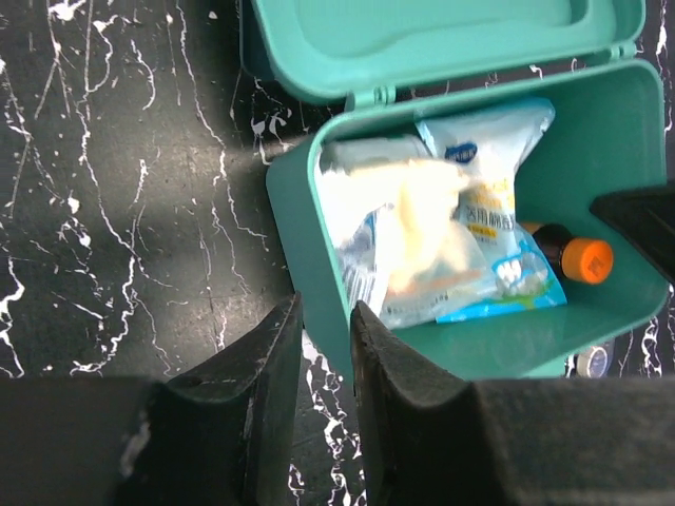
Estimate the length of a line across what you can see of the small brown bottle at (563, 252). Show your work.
True size ~ 2.9 cm
Edges: (555, 273), (571, 233)
Size in pixels = sqrt((571 - 555)**2 + (273 - 233)**2) = 43 px
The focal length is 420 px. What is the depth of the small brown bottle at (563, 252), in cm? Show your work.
Depth = focal length * true size / size in pixels = 420 * 2.9 / 43 = 28.3 cm
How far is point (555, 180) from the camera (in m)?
0.303
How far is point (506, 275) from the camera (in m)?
0.273
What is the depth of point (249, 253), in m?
0.289
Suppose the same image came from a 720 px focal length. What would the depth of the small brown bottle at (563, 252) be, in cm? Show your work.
Depth = focal length * true size / size in pixels = 720 * 2.9 / 43 = 48.6 cm
